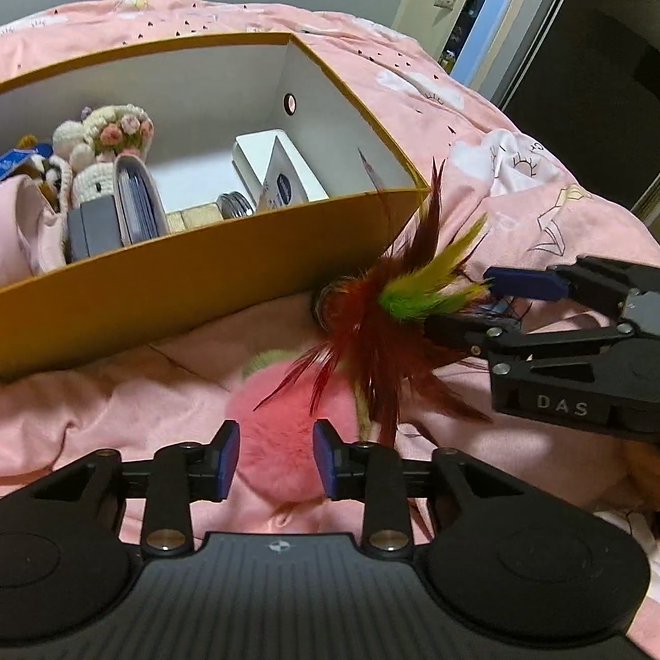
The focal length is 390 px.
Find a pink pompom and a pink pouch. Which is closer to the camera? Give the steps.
Pink pompom: pixel (287, 421), depth ≈ 21.3 cm
Pink pouch: pixel (18, 228), depth ≈ 14.0 cm
Compare the depths: 14.0 < 21.3
Answer: pink pouch
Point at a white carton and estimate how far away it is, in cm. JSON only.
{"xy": [252, 154], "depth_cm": 29.7}
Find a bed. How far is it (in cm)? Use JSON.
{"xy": [38, 406], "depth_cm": 18.8}
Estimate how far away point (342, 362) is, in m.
0.229
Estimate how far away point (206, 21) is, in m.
0.547
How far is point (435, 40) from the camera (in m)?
1.324
